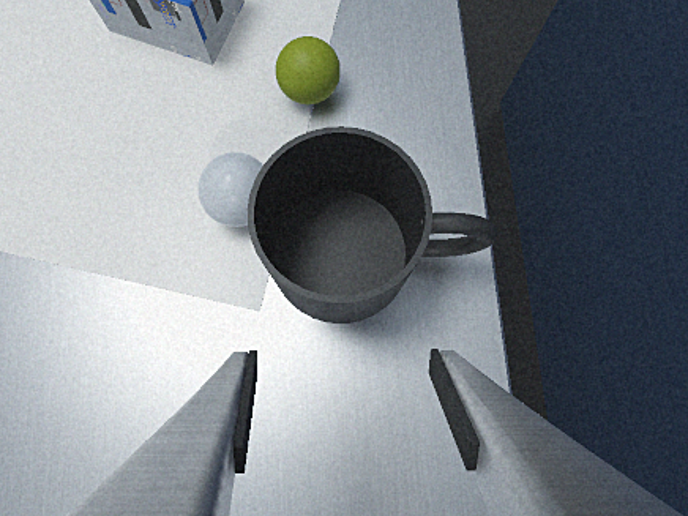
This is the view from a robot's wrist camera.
Which way is the mug at (349, 223), left or right of the gripper jaws? -> right
Would the gripper have to move left or right to meet the ball at (228, 186)? -> left
Should the TCP slide left or right to align with the spot at pixel (365, 461)? -> right
